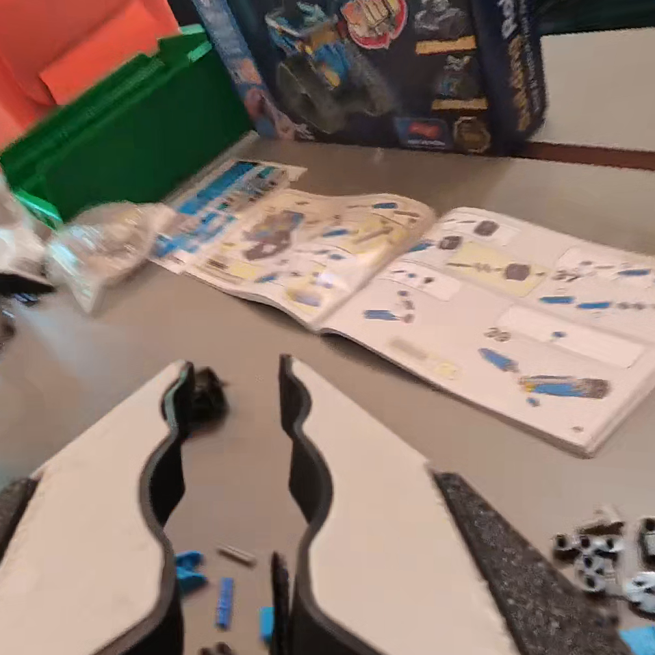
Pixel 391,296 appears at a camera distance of 0.361 m.
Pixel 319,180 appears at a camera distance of 0.548 m.
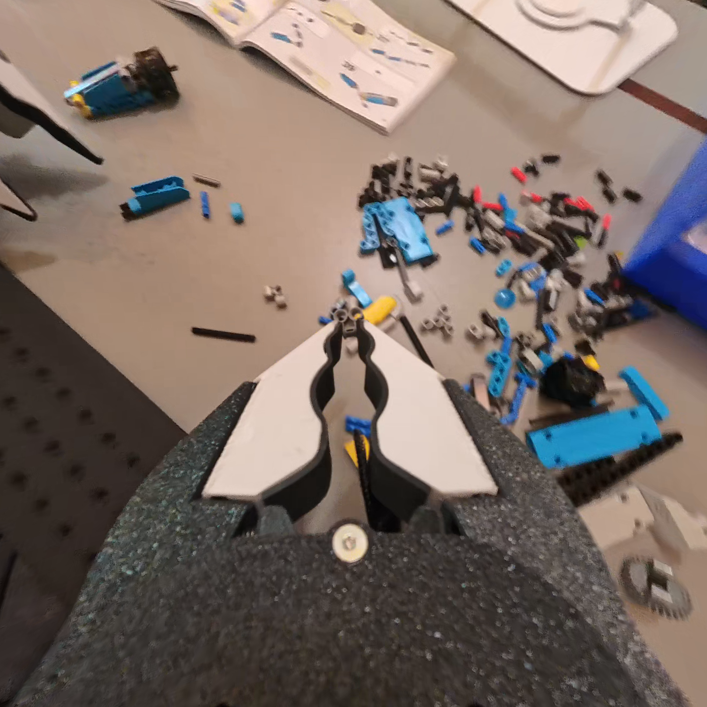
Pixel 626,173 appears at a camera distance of 0.271 m.
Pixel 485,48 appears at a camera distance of 0.309 m.
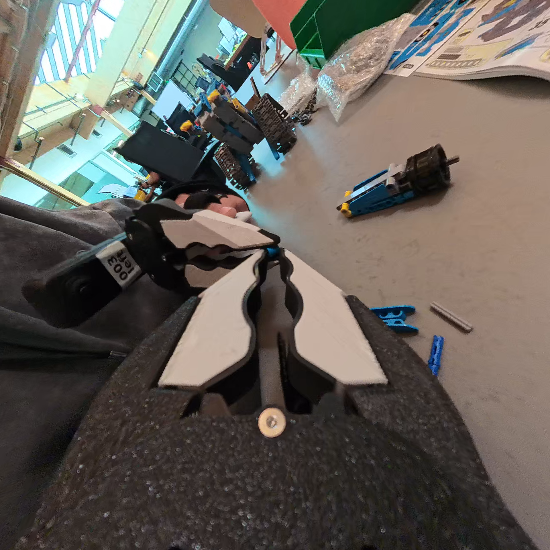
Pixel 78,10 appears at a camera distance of 4.124 m.
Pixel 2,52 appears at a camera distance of 3.318 m.
